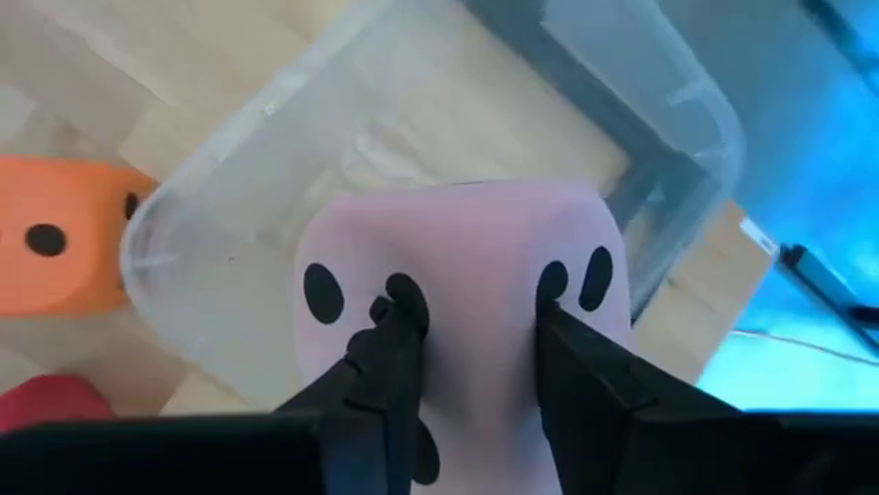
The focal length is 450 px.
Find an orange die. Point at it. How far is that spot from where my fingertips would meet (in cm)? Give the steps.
Where the fingertips would meet: at (481, 323), depth ≈ 10.9 cm
Orange die: at (72, 200), depth ≈ 21.6 cm
Forward = object depth - fingertip depth = 21.6 - 10.9 = 10.7 cm
Right of the fingertips ≈ -19.0 cm
Down from the fingertips ≈ -4.2 cm
Straight-line distance = √(forward² + right² + down²) = √(10.7² + (-19.0)² + (-4.2)²) = 22.2 cm
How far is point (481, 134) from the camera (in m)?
0.35
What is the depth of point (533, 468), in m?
0.10
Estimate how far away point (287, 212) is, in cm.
31.6
